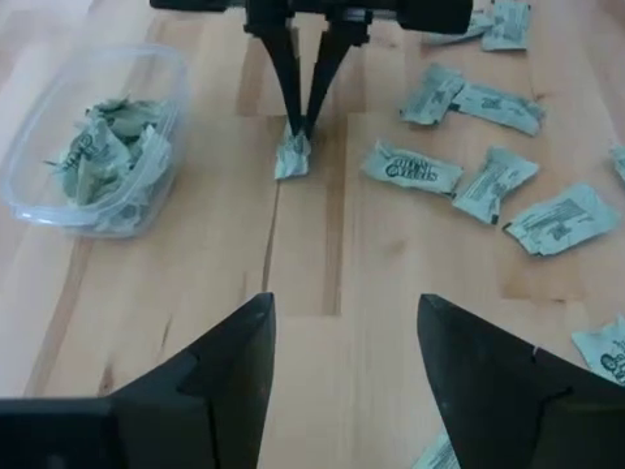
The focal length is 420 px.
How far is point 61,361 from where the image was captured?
23.9 cm

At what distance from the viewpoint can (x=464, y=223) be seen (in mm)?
256

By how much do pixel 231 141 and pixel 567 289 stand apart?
23.6 cm

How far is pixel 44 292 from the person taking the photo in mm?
263

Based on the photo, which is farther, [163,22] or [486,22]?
[163,22]

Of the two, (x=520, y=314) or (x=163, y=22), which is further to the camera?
(x=163, y=22)

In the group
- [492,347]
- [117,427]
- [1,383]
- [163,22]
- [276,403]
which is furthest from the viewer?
[163,22]

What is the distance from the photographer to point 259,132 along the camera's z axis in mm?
311

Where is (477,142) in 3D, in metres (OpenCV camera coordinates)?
(0.111, -0.062, 0.285)

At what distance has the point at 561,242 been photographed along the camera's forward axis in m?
0.239

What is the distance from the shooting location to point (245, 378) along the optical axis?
0.241 ft

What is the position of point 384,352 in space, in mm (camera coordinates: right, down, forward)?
(38, 62, 223)

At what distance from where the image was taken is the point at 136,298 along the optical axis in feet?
0.832

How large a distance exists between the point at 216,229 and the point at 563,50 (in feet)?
0.950

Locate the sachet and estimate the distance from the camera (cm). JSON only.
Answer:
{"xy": [293, 154], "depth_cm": 28.8}

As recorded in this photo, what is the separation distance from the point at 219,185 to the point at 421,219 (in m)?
0.136

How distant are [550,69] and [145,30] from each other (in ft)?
1.138

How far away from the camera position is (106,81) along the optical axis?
359mm
